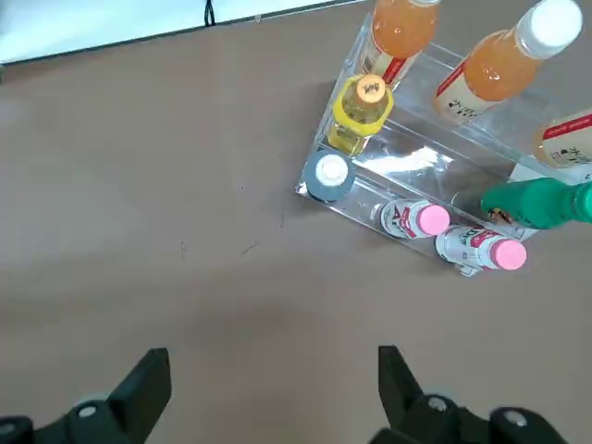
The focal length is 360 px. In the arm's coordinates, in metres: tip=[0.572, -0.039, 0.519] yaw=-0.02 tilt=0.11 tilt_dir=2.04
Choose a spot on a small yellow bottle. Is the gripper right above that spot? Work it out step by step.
Small yellow bottle: pixel (363, 106)
Going straight down, the gripper lands at: (308, 248)
Offset right in the picture ≈ 0.064 m
Offset up in the picture ≈ 0.169 m
Picture right, in the arm's axes = (cos(yaw), sin(yaw)) = (cos(-0.02), sin(-0.02)) = (1.000, -0.020)
Picture up, in the arm's axes = (-sin(yaw), cos(yaw)) = (0.020, 1.000)
Move = offset right × picture right + offset up × picture up = 0.064 × (1.000, -0.020) + 0.169 × (0.020, 1.000) = (0.067, 0.168) m
Goal = tip + move = (0.572, -0.039) + (0.067, 0.168) = (0.639, 0.129) m
Distance to move = √(0.067² + 0.168²) = 0.181 m
Lined up (within 0.02 m)? 0.181 ≥ 0.02, so no
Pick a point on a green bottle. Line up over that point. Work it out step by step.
Green bottle: pixel (541, 203)
Going straight down, the gripper lands at: (308, 248)
Offset right in the picture ≈ 0.285 m
Offset up in the picture ≈ 0.073 m
Picture right, in the arm's axes = (cos(yaw), sin(yaw)) = (cos(-0.02), sin(-0.02)) = (1.000, -0.020)
Picture up, in the arm's axes = (-sin(yaw), cos(yaw)) = (0.020, 1.000)
Move = offset right × picture right + offset up × picture up = 0.285 × (1.000, -0.020) + 0.073 × (0.020, 1.000) = (0.286, 0.067) m
Goal = tip + move = (0.572, -0.039) + (0.286, 0.067) = (0.858, 0.028) m
Distance to move = √(0.286² + 0.067²) = 0.294 m
Lined up before moving (within 0.02 m)? 0.294 ≥ 0.02, so no
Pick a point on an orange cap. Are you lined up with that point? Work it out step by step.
Orange cap: pixel (371, 88)
Going straight down, the gripper lands at: (308, 248)
Offset right in the picture ≈ 0.070 m
Offset up in the picture ≈ 0.182 m
Picture right, in the arm's axes = (cos(yaw), sin(yaw)) = (cos(-0.02), sin(-0.02)) = (1.000, -0.020)
Picture up, in the arm's axes = (-sin(yaw), cos(yaw)) = (0.020, 1.000)
Move = offset right × picture right + offset up × picture up = 0.070 × (1.000, -0.020) + 0.182 × (0.020, 1.000) = (0.074, 0.181) m
Goal = tip + move = (0.572, -0.039) + (0.074, 0.181) = (0.646, 0.142) m
Distance to move = √(0.074² + 0.181²) = 0.196 m
Lined up (within 0.02 m)? 0.196 ≥ 0.02, so no
